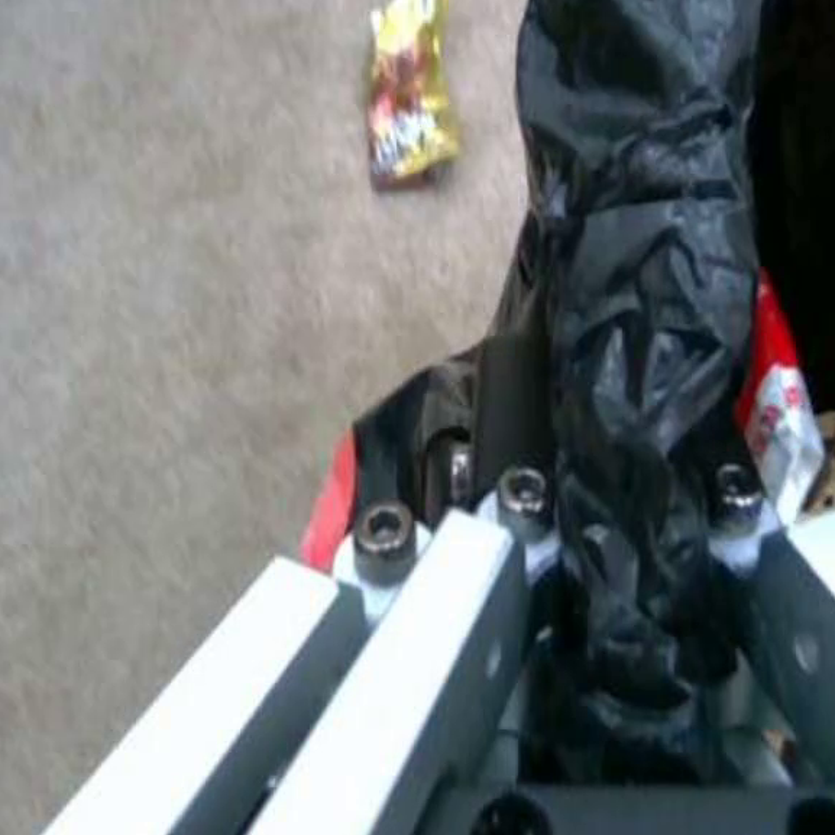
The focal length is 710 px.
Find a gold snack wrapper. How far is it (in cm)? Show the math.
Pixel: (410, 102)
Opposite edges: (370, 76), (443, 73)
Size in pixels = √((443 - 370)² + (76 - 73)²) = 73 px
Actual size ≈ 6.3 cm
Depth = focal length × actual size / size in pixels = 710 × 6.3 / 73 = 61.3 cm
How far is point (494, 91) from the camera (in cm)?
65.1
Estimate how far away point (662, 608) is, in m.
0.091
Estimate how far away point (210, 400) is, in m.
0.456
